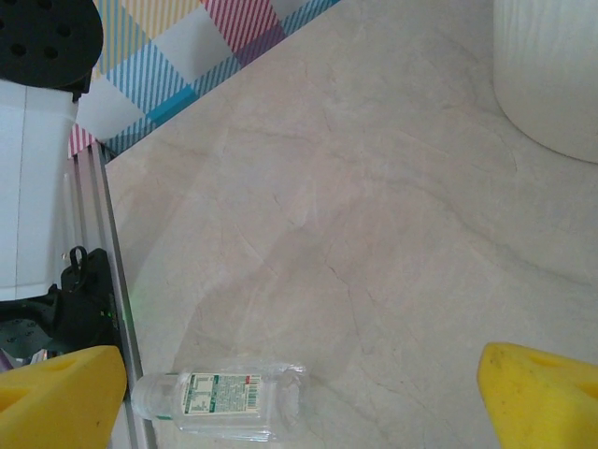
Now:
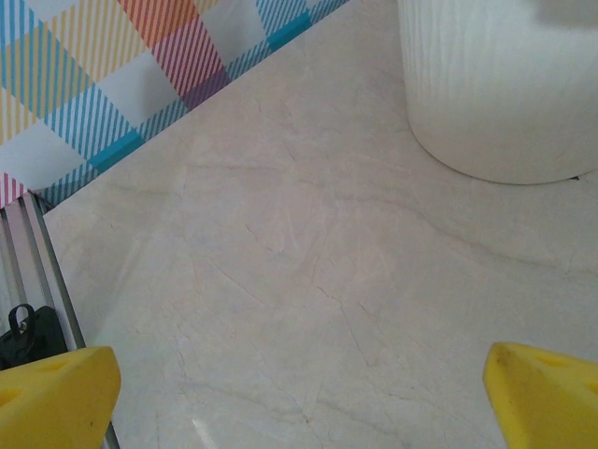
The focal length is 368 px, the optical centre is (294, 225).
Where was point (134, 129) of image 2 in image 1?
[188, 85]
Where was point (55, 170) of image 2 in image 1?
[117, 123]
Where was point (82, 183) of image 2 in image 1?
[141, 136]
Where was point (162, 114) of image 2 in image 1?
[215, 71]
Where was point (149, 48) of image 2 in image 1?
[202, 3]
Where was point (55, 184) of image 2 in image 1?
[118, 135]
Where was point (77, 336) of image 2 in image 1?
[121, 278]
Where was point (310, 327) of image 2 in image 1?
[316, 305]
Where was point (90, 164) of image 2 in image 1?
[148, 117]
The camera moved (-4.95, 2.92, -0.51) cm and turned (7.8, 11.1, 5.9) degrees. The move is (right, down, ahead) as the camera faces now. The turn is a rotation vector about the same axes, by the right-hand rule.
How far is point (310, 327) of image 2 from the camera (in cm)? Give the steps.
Same point in image 1: (316, 305)
Lens distortion: small
Without the rotation = (316, 305) rotated by (-7.8, -11.1, -5.9) degrees = (255, 361)
Parallax in x = 255 - 310 = -55 px
Pixels from centre = 255 - 294 = -39 px
Depth = (focal length * move right - pixels from centre * move ahead) / parallax = (368 * (-4.95) - (-39) * (-0.51)) / (-55) = (-1821.6 - 19.89) / (-55) = -1841.49 / (-55) = 33.5 cm
